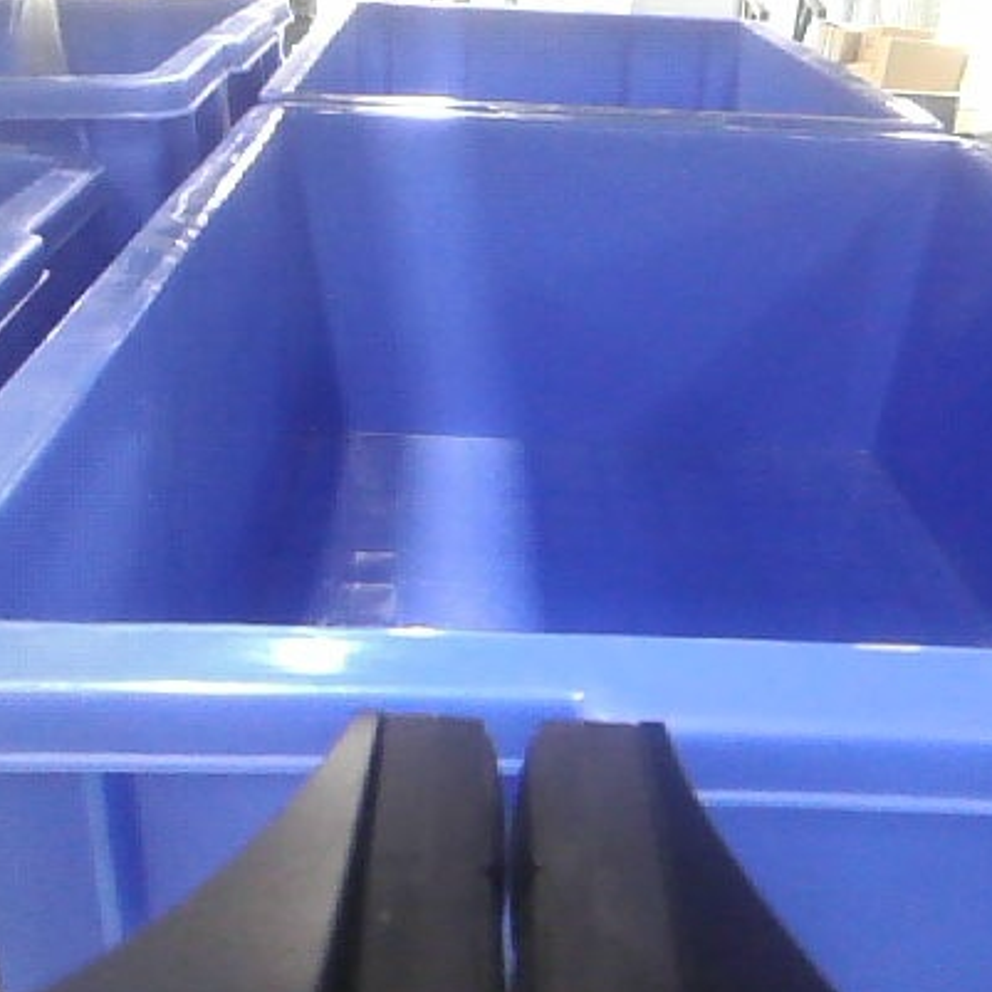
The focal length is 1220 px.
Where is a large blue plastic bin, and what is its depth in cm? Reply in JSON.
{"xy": [491, 55], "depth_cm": 102.8}
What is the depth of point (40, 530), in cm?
25.0
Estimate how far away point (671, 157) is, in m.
0.600
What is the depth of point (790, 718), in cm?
18.4
